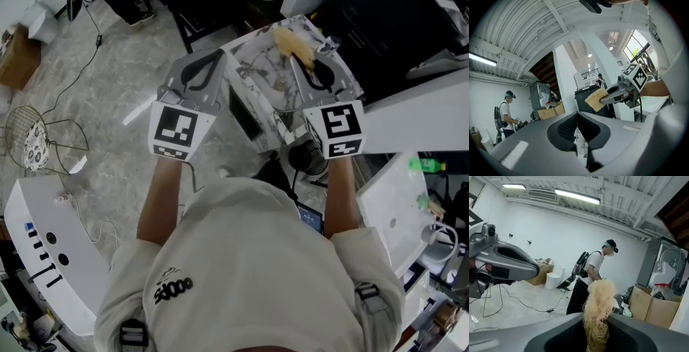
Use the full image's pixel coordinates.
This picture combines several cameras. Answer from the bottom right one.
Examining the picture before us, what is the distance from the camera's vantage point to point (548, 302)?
242.2cm

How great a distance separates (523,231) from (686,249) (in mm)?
5085

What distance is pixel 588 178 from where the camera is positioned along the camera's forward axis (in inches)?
74.01

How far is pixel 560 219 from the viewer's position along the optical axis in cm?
370.3

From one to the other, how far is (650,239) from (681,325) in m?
2.923

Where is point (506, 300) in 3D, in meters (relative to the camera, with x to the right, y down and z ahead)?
(-1.437, 0.710, 1.819)

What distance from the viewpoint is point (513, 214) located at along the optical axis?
4.249 m

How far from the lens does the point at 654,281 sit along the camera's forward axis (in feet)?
4.219

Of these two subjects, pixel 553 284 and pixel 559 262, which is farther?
pixel 559 262

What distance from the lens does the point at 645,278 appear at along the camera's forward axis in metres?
1.446

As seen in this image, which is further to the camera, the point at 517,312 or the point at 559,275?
the point at 559,275

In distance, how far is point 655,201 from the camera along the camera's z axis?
140.4 centimetres

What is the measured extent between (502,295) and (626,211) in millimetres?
3586

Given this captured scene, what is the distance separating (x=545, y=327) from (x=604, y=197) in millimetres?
2996

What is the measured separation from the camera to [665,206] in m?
1.517

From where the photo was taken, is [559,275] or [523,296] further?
[559,275]

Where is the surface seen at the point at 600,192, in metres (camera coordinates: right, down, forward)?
(0.390, -1.446, 1.847)
